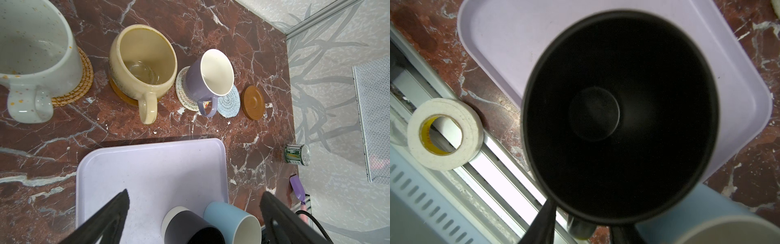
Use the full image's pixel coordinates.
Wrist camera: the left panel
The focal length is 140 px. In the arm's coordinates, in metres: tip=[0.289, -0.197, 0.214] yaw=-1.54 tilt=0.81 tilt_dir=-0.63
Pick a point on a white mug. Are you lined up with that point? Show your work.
White mug: at (36, 53)
Where the gripper would land, going straight down: (137, 163)
Error right in the image ≈ -0.147 m
Error up in the image ≈ 0.154 m
Image right, in the arm's axes = (cos(yaw), sin(yaw)) = (cos(-1.54), sin(-1.54)) = (0.031, -1.000)
Image up, in the arm's axes = (-sin(yaw), cos(yaw)) = (1.000, 0.031)
Move = error right · image right + error up · image up = -0.147 · (0.031, -1.000) + 0.154 · (1.000, 0.031) = (0.149, 0.152) m
New position = tip + move = (0.289, -0.197) + (0.149, 0.152) = (0.438, -0.045) m
Length of the move = √(0.149² + 0.152²) = 0.213 m
Lined up (within 0.02 m)? 0.213 ≥ 0.02, so no
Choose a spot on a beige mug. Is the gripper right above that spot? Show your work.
Beige mug: at (143, 63)
Where the gripper would land, going straight down: (137, 163)
Error right in the image ≈ -0.002 m
Error up in the image ≈ 0.181 m
Image right, in the arm's axes = (cos(yaw), sin(yaw)) = (cos(-1.54), sin(-1.54)) = (0.031, -1.000)
Image up, in the arm's axes = (-sin(yaw), cos(yaw)) = (1.000, 0.031)
Move = error right · image right + error up · image up = -0.002 · (0.031, -1.000) + 0.181 · (1.000, 0.031) = (0.181, 0.008) m
New position = tip + move = (0.289, -0.197) + (0.181, 0.008) = (0.470, -0.189) m
Length of the move = √(0.181² + 0.008²) = 0.181 m
Lined up (within 0.02 m)? 0.181 ≥ 0.02, so no
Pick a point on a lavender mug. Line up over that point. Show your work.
Lavender mug: at (210, 75)
Where the gripper would land, going straight down: (137, 163)
Error right in the image ≈ 0.155 m
Error up in the image ≈ 0.190 m
Image right, in the arm's axes = (cos(yaw), sin(yaw)) = (cos(-1.54), sin(-1.54)) = (0.031, -1.000)
Image up, in the arm's axes = (-sin(yaw), cos(yaw)) = (1.000, 0.031)
Move = error right · image right + error up · image up = 0.155 · (0.031, -1.000) + 0.190 · (1.000, 0.031) = (0.195, -0.149) m
New position = tip + move = (0.289, -0.197) + (0.195, -0.149) = (0.484, -0.346) m
Length of the move = √(0.195² + (-0.149)²) = 0.245 m
Lined up already (within 0.02 m)? 0.245 ≥ 0.02, so no
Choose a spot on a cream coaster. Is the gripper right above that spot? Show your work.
Cream coaster: at (181, 92)
Where the gripper would land, going straight down: (137, 163)
Error right in the image ≈ 0.088 m
Error up in the image ≈ 0.146 m
Image right, in the arm's axes = (cos(yaw), sin(yaw)) = (cos(-1.54), sin(-1.54)) = (0.031, -1.000)
Image up, in the arm's axes = (-sin(yaw), cos(yaw)) = (1.000, 0.031)
Move = error right · image right + error up · image up = 0.088 · (0.031, -1.000) + 0.146 · (1.000, 0.031) = (0.149, -0.083) m
New position = tip + move = (0.289, -0.197) + (0.149, -0.083) = (0.438, -0.280) m
Length of the move = √(0.149² + (-0.083)²) = 0.171 m
Lined up (within 0.02 m)? 0.171 ≥ 0.02, so no
